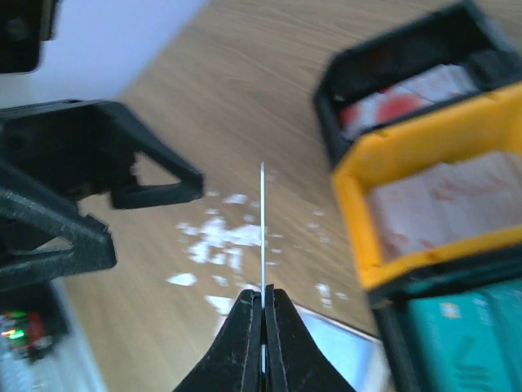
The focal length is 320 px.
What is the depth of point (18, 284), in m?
0.13
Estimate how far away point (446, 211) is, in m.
0.29
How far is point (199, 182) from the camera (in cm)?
16.9
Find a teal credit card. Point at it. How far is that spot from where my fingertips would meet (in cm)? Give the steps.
Where the fingertips would meet: at (263, 307), depth ≈ 9.6 cm
Teal credit card: at (462, 359), depth ≈ 24.0 cm
Ahead = object depth - fingertip depth = 24.0 - 9.6 = 14.4 cm
Right of the fingertips ≈ 15.2 cm
Down from the fingertips ≈ 9.0 cm
Total distance = sqrt(ahead^2 + right^2 + down^2) = sqrt(14.4^2 + 15.2^2 + 9.0^2) = 22.8 cm
